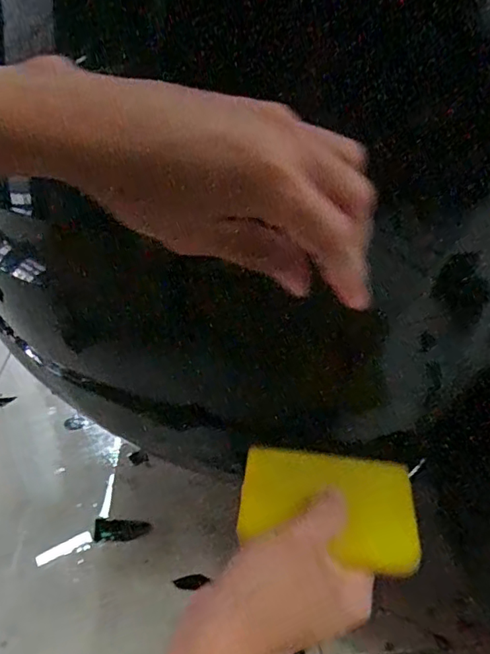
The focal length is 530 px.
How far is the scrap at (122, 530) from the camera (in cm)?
84.0
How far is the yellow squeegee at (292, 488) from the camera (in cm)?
31.4
